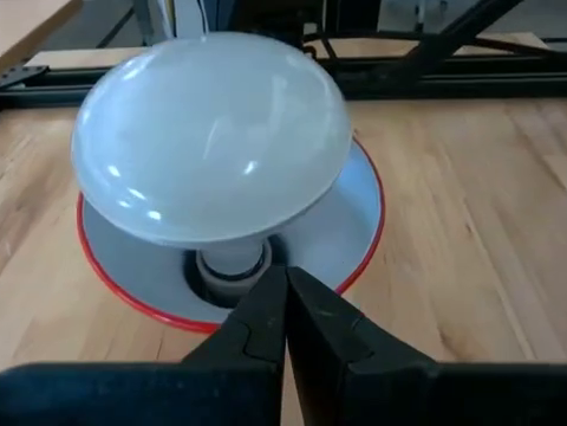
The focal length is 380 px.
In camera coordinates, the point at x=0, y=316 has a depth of 10 inches.
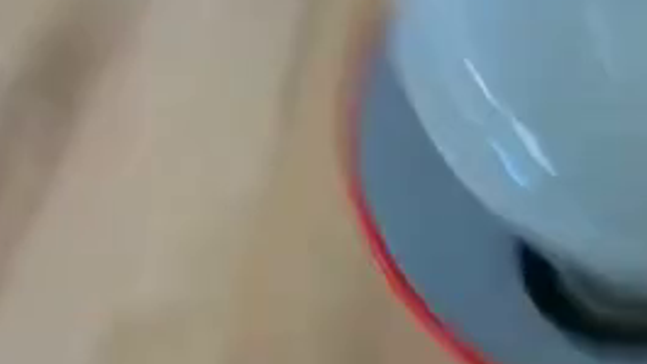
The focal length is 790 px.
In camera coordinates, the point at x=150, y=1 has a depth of 17 inches.
